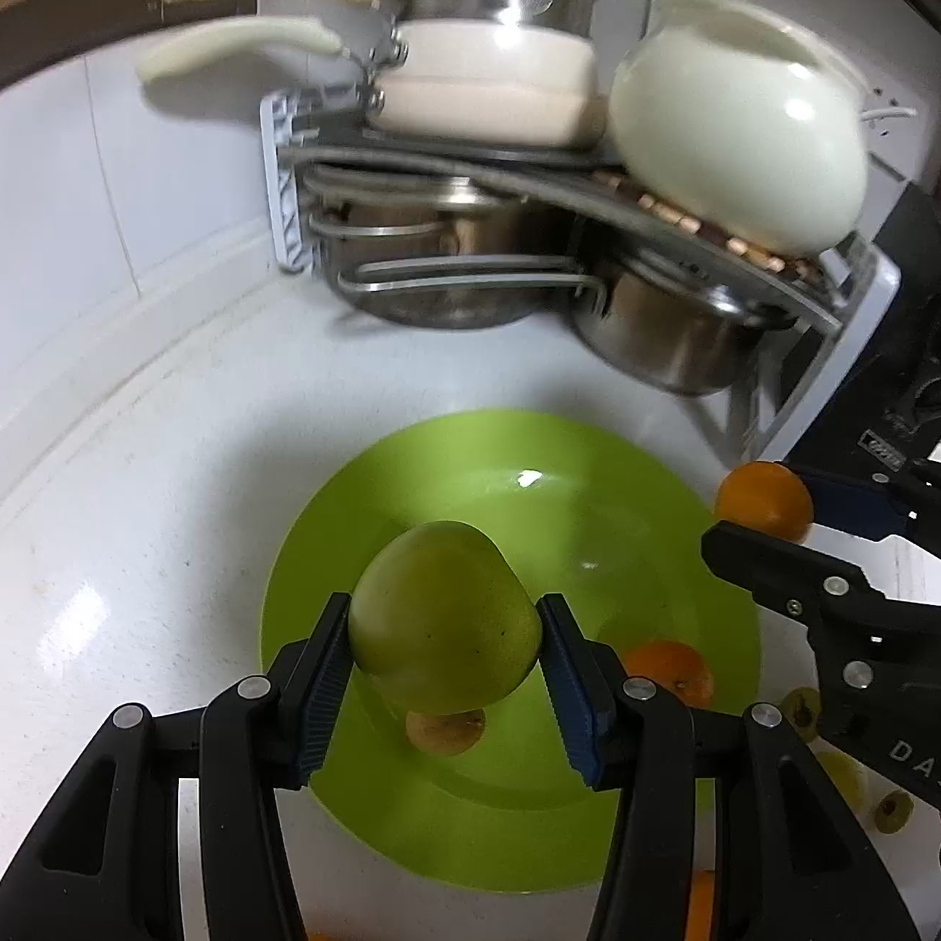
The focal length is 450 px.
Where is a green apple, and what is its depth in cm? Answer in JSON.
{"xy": [444, 614], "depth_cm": 9.0}
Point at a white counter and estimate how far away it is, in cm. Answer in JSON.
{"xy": [88, 542], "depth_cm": 19.0}
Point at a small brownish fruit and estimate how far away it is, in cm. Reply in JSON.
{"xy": [444, 731], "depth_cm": 13.6}
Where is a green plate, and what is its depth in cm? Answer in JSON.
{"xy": [393, 811], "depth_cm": 12.6}
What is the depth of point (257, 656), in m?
0.170
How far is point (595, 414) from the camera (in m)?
0.266
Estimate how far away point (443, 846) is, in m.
0.118
